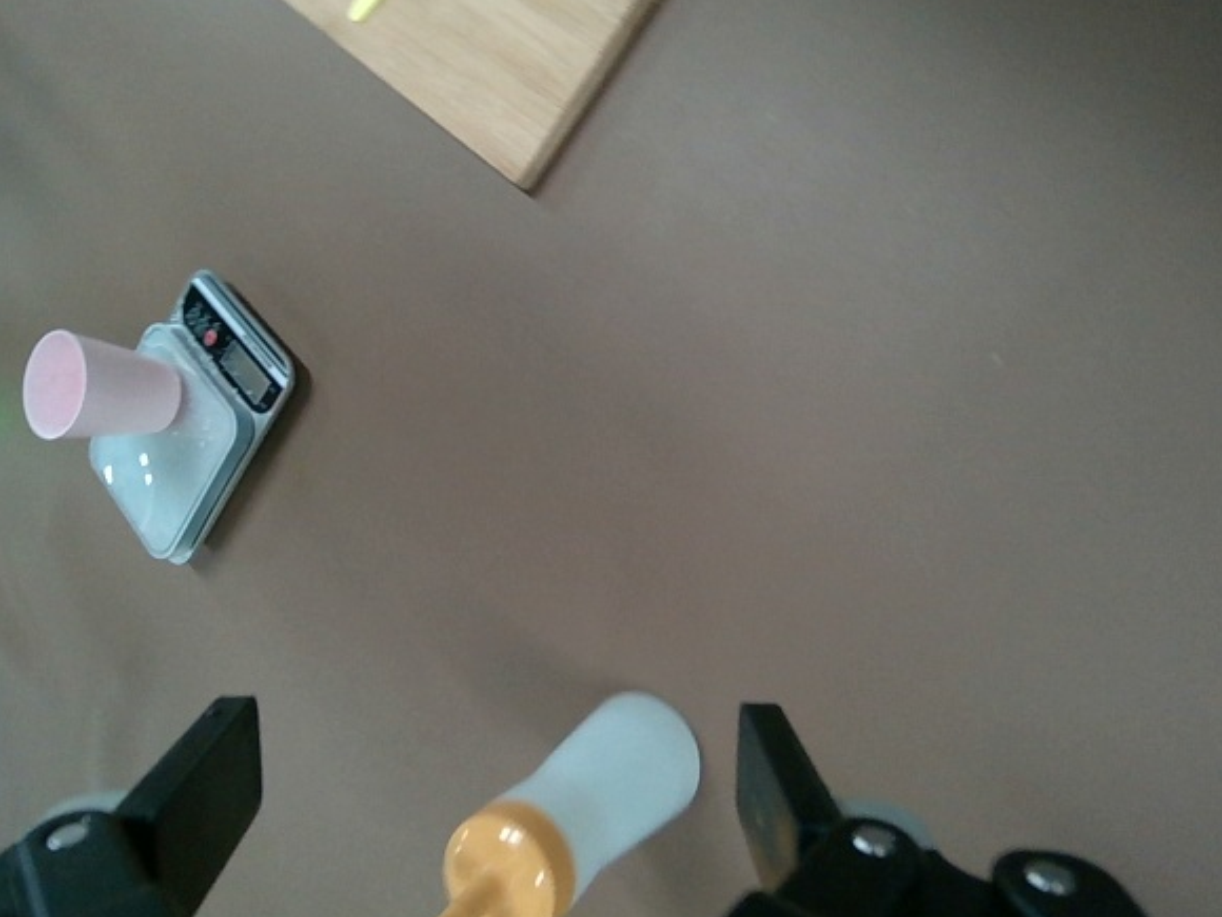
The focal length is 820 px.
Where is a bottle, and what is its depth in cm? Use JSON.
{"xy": [576, 810], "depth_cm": 35.6}
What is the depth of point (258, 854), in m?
0.618
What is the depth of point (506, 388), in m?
0.522
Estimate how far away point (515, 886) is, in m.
0.319
